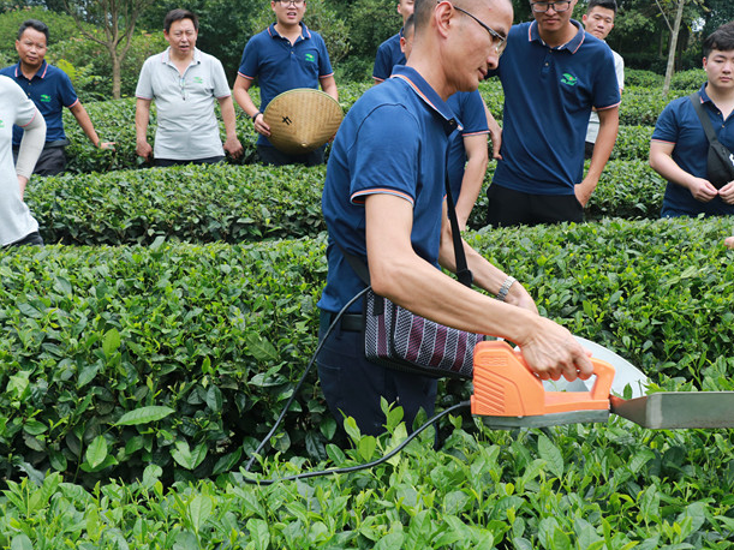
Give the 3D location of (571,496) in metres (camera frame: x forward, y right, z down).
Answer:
(1.71, 0.48, 0.52)

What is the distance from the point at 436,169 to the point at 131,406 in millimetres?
1553

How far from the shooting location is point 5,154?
4.15 metres

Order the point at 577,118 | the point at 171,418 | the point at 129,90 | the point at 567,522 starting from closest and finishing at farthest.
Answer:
1. the point at 567,522
2. the point at 171,418
3. the point at 577,118
4. the point at 129,90

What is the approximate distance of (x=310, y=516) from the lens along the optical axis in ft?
5.47

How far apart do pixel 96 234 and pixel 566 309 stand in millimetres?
3981

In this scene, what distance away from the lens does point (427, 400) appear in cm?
241

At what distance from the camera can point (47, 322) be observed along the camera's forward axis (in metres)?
2.91

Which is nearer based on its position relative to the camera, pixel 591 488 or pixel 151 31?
pixel 591 488

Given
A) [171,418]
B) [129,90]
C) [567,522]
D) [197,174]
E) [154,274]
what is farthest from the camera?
[129,90]

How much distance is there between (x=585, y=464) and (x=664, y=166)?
350cm

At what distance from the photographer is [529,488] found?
5.92 feet

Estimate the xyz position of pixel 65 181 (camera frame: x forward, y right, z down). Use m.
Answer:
(6.05, -2.55, -0.79)

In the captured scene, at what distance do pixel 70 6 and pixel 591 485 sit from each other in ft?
66.5

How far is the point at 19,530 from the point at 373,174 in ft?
3.92

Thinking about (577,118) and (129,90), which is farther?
(129,90)

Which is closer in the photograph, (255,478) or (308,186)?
(255,478)

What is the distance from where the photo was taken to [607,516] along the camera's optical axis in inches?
67.4

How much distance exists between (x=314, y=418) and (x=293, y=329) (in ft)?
1.32

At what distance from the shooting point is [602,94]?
15.0 feet

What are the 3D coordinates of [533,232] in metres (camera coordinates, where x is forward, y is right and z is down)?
(4.19, 0.96, -0.24)

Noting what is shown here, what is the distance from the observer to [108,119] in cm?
1001

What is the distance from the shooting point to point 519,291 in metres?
2.48
